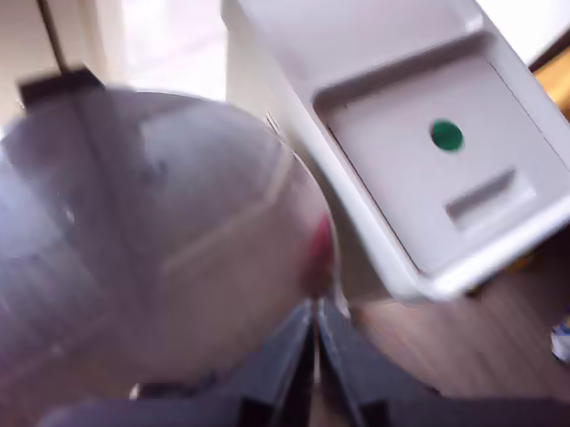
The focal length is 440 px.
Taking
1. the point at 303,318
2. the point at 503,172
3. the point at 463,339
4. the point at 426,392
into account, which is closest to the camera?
the point at 426,392

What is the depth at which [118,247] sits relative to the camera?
0.33 meters

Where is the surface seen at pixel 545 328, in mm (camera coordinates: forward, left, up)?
(1122, -675, -300)

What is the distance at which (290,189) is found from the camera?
0.38 metres

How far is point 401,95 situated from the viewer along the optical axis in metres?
0.44

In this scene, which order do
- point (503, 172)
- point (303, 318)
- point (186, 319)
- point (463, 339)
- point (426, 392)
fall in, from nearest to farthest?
point (426, 392), point (303, 318), point (186, 319), point (503, 172), point (463, 339)

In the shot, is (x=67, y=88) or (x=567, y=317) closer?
(x=67, y=88)

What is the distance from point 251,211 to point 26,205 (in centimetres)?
16.3

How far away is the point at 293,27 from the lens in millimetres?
443

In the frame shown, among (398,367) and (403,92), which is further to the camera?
(403,92)

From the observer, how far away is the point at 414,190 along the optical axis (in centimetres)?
39.8

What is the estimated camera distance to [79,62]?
507 mm

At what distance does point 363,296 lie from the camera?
46.4cm

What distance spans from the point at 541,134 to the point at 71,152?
0.44 metres

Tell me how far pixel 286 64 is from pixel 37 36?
0.831 feet

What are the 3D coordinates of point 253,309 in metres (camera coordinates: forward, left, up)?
(0.331, 0.023, -0.072)

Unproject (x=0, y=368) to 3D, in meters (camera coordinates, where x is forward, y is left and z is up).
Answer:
(0.285, 0.178, -0.098)

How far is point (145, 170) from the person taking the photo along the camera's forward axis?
0.36 m

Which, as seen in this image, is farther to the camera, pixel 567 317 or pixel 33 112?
pixel 567 317

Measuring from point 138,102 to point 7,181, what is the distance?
0.391ft

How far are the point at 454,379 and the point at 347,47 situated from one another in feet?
2.85

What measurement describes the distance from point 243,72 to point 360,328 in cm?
72.9

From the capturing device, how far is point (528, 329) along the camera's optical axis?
1112 millimetres
